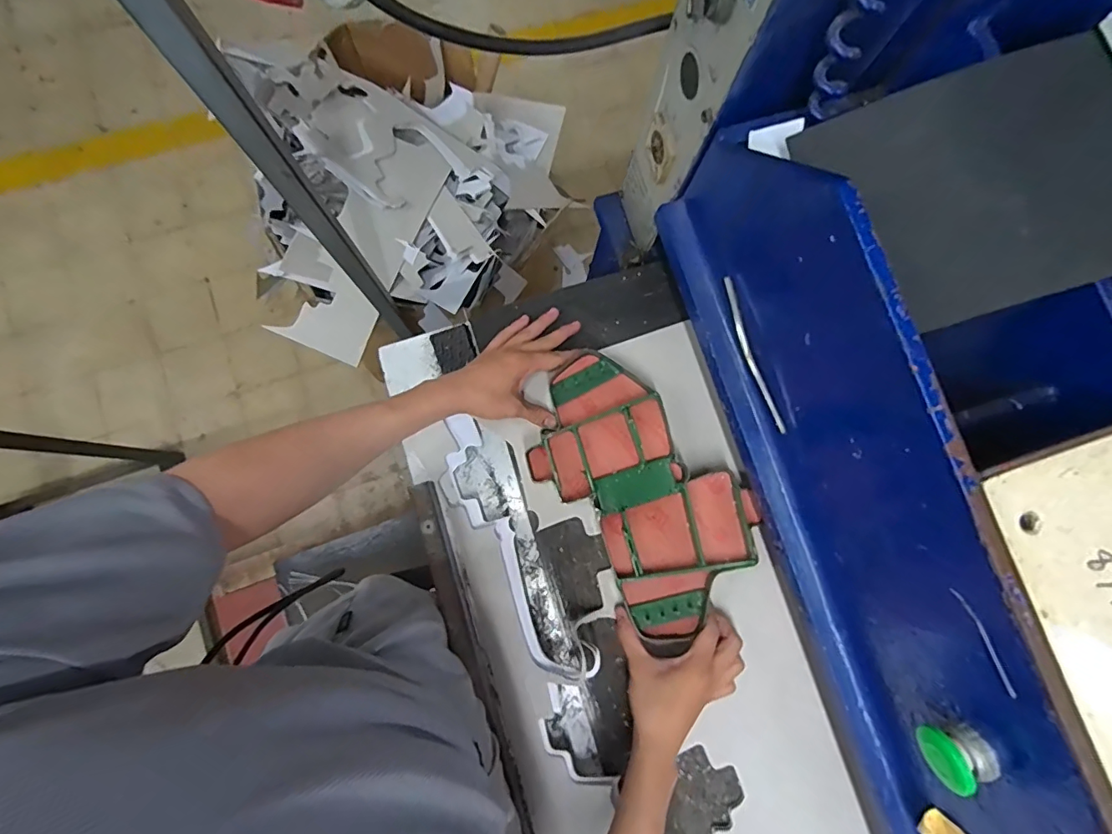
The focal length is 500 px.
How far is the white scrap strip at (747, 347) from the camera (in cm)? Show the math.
Edges: (723, 278), (779, 432)
Actual span ≈ 14.8 cm
Span in the image = √((779 - 723)² + (432 - 278)²) = 164 px
Depth = focal length × actual span / span in the image = 500 × 14.8 / 164 = 45.1 cm
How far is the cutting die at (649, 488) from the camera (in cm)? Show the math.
Edges: (537, 374), (704, 625)
Actual span ≈ 33.1 cm
Span in the image = √((704 - 537)² + (625 - 374)²) = 301 px
Depth = focal length × actual span / span in the image = 500 × 33.1 / 301 = 55.0 cm
